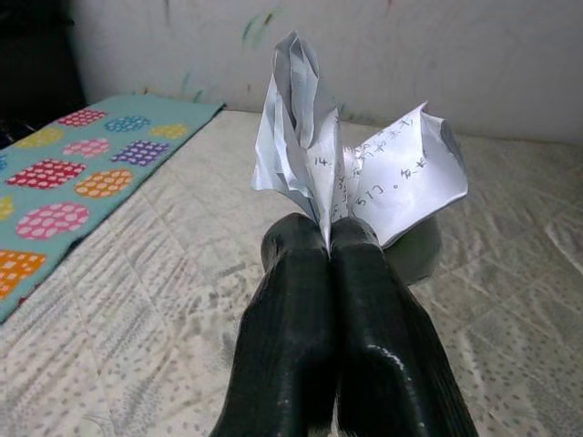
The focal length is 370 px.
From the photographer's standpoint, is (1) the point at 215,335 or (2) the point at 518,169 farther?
(2) the point at 518,169

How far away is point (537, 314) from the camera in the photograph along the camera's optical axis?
23.55 inches

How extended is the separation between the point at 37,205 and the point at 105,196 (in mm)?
133

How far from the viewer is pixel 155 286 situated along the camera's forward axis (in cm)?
60.4

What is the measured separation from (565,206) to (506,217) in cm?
17.8

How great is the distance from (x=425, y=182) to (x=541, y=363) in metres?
0.551

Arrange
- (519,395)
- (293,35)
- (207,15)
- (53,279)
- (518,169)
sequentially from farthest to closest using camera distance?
(207,15) > (518,169) > (53,279) > (519,395) > (293,35)

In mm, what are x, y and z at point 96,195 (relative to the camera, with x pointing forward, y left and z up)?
(819, 452, 47)

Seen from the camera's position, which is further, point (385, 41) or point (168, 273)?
point (385, 41)

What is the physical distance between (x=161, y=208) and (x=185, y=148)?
11.89 inches

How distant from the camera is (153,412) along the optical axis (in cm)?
43.7

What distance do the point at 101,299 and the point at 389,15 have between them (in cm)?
109.0

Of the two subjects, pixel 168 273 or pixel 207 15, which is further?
pixel 207 15

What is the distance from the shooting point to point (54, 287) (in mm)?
596

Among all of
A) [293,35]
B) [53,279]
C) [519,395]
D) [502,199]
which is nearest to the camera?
[293,35]

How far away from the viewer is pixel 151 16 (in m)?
1.233

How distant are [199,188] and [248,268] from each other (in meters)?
0.305

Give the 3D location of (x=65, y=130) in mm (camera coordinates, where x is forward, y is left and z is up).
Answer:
(1080, 690, 254)

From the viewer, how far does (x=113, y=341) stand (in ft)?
1.690

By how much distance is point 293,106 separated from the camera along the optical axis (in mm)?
116

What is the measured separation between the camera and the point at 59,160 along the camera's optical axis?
93.8cm

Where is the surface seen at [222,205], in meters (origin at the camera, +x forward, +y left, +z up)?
(0.812, 0.164, 0.024)

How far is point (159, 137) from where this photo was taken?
1.080 m
